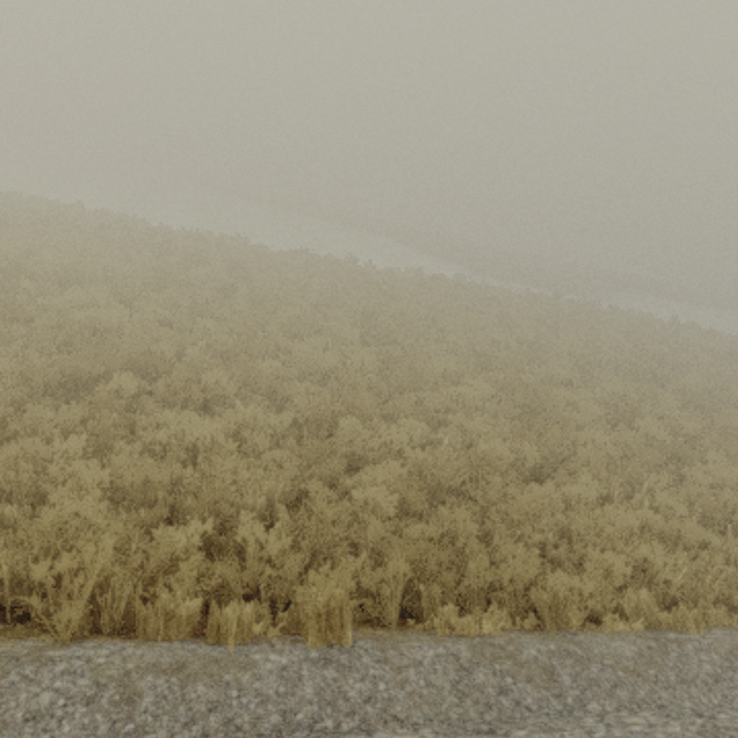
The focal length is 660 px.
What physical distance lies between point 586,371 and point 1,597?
1387 centimetres

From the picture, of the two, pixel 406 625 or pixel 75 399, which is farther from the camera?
pixel 75 399

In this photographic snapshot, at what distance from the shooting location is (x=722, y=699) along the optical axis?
532 cm

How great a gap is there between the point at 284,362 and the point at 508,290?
18.2 metres

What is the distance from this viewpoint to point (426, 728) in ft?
14.6

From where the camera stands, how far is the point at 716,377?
18.1m

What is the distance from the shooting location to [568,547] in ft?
27.5

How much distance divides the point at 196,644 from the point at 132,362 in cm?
616

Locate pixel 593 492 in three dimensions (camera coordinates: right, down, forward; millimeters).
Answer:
(3080, 1645, 9047)

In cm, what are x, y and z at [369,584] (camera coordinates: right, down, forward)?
(2, 190, 614)

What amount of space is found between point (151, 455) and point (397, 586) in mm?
3350

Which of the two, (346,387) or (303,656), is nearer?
(303,656)

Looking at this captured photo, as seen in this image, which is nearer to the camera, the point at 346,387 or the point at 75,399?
the point at 75,399

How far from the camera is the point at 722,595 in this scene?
24.9ft

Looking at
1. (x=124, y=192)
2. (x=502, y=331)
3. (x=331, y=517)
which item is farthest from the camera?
(x=124, y=192)

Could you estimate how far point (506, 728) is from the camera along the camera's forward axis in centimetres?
452

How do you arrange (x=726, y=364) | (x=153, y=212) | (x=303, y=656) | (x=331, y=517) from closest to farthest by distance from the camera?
(x=303, y=656) < (x=331, y=517) < (x=726, y=364) < (x=153, y=212)

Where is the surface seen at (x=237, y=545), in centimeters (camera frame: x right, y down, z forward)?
(-129, 172, 684)

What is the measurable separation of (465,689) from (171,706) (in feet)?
6.53

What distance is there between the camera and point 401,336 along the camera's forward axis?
1602 centimetres
